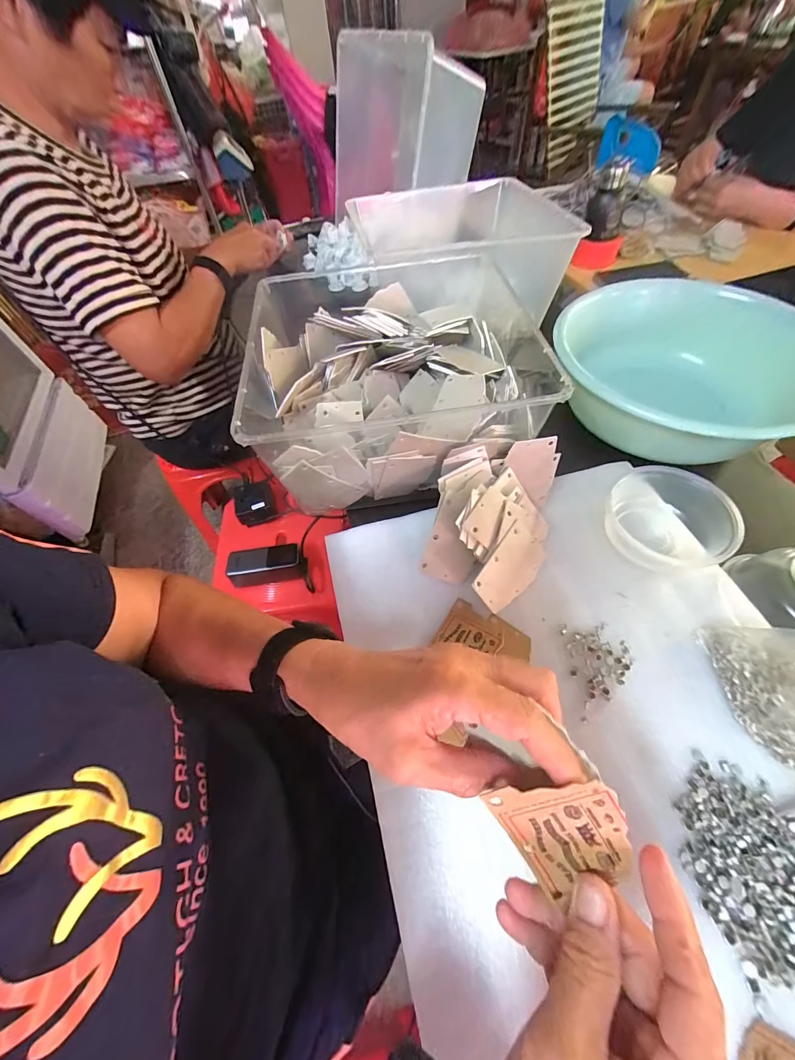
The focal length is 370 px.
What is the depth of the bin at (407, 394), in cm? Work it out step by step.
Edge pixels: (238, 387), (571, 387)
True size ≈ 40.0 cm
Apparent size = 571 - 238 = 333 px
Distance = focal length * true size / apparent size = 370 * 40.0 / 333 = 44.4 cm
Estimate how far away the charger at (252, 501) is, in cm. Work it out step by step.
Edge pixels: (252, 481), (252, 526)
True size ≈ 9.5 cm
Apparent size = 526 - 481 = 45 px
Distance = focal length * true size / apparent size = 370 * 9.5 / 45 = 78.1 cm
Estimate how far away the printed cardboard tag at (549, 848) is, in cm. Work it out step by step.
Edge pixels: (515, 788), (563, 905)
True size ≈ 6.1 cm
Apparent size = sqrt((563 - 515)^2 + (905 - 788)^2) = 126 px
Distance = focal length * true size / apparent size = 370 * 6.1 / 126 = 17.9 cm
